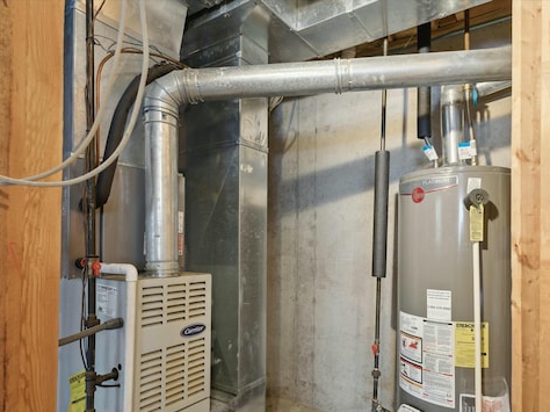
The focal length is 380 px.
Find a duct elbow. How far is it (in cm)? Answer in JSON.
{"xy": [172, 93], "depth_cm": 145.9}
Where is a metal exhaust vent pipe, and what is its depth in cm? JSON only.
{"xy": [276, 85], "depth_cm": 149.0}
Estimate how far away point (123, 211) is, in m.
1.509
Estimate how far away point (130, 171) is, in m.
1.531
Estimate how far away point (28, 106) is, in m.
0.803
